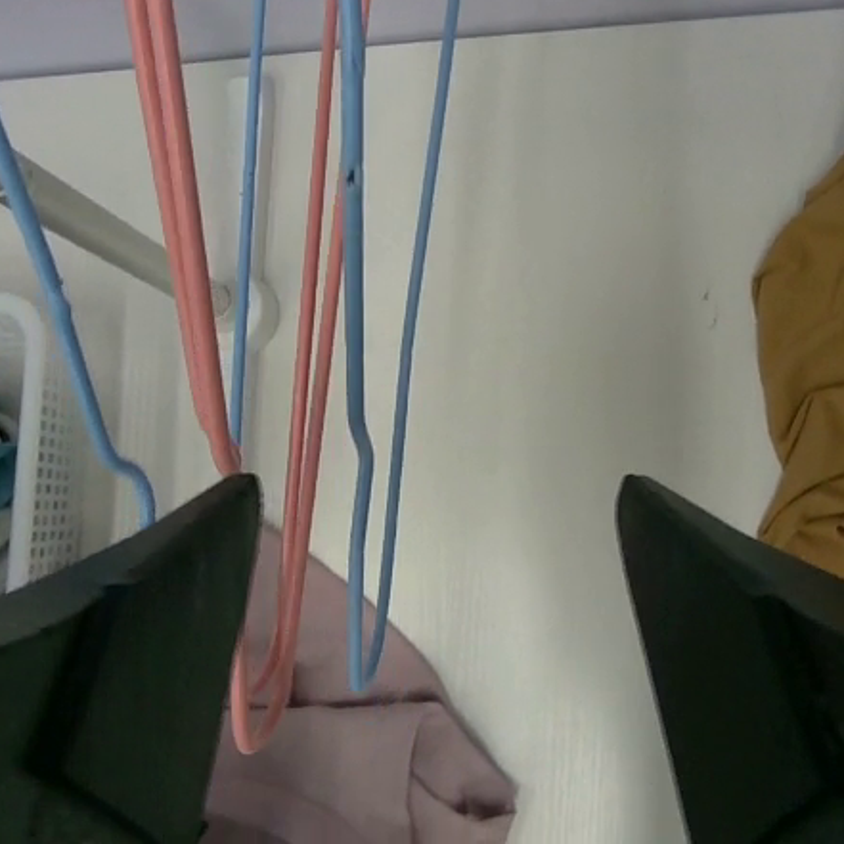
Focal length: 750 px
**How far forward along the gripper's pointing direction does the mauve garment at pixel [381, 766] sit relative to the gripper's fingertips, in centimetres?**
4.0 cm

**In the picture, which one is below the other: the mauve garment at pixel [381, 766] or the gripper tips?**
the mauve garment at pixel [381, 766]

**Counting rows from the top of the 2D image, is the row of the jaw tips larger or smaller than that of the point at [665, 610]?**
smaller

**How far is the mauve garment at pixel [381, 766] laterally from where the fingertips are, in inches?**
1.5 in to the left

